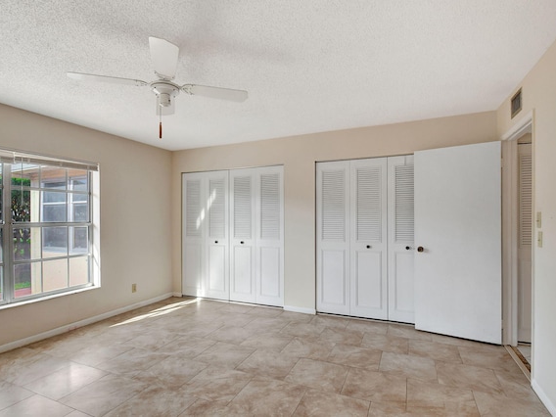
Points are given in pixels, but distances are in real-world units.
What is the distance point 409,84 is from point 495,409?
2506mm

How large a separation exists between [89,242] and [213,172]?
6.44 ft

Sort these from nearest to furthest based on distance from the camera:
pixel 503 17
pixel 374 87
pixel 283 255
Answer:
pixel 503 17 < pixel 374 87 < pixel 283 255

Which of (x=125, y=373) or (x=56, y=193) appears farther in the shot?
(x=56, y=193)

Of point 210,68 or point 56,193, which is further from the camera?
point 56,193

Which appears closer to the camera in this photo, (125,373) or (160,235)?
(125,373)

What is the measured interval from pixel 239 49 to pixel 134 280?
3.65 m

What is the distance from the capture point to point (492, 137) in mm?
3374

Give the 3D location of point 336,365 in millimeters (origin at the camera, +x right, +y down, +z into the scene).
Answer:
(512, 1386, 2743)

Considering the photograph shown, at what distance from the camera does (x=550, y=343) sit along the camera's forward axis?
209 cm

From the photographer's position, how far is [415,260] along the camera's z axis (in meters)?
3.52

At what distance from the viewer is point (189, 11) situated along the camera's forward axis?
5.47ft

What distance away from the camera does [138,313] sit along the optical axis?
166 inches

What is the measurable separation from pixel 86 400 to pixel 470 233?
145 inches

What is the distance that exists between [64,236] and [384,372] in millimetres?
3765

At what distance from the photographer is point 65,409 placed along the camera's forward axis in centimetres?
212

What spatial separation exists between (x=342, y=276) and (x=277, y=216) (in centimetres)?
120

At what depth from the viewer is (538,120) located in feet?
7.55

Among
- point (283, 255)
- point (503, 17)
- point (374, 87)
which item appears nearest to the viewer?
point (503, 17)

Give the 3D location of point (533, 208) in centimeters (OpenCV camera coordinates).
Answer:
(192, 0, 236)

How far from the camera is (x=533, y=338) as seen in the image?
2.37 meters

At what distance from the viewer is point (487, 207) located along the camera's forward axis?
3.16m

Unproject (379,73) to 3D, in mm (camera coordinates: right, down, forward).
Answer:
(796, -1059, 2453)
